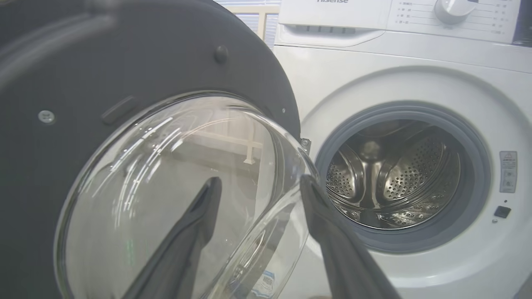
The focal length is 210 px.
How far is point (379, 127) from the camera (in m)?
0.396
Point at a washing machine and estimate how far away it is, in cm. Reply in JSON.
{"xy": [409, 69], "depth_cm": 33.7}
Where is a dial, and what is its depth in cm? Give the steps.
Location: (453, 13)
Edge pixels: (434, 12), (471, 12)
Apparent span = 471 - 434 = 37 px
True span: about 5.3 cm
Depth = focal length * true span / apparent span = 210 * 5.3 / 37 = 30.1 cm
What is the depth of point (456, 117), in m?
0.336
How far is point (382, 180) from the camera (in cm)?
44.4
